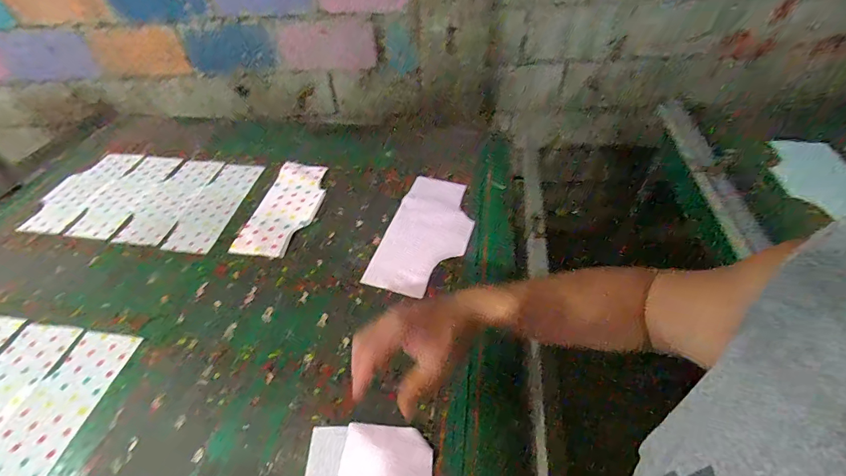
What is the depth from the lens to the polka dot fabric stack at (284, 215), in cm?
81.9
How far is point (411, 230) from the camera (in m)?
0.74
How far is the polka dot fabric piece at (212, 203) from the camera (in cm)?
85.0
